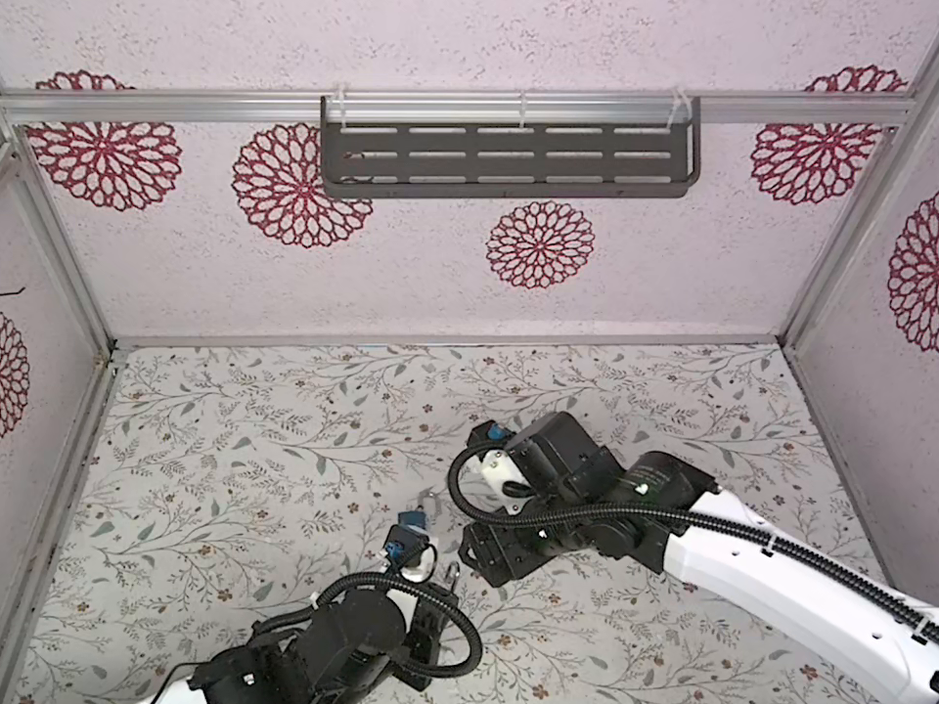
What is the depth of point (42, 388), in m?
1.100
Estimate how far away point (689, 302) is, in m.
1.234
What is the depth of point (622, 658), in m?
0.896
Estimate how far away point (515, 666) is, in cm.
88.6
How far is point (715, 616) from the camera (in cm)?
92.4
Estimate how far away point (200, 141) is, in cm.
99.8
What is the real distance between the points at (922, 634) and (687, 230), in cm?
80.6
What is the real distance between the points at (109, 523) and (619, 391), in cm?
79.3
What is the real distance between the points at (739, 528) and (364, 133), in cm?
69.6
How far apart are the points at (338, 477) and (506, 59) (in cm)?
60.6
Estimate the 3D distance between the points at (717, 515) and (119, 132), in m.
0.898
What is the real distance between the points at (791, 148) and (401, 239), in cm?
56.9
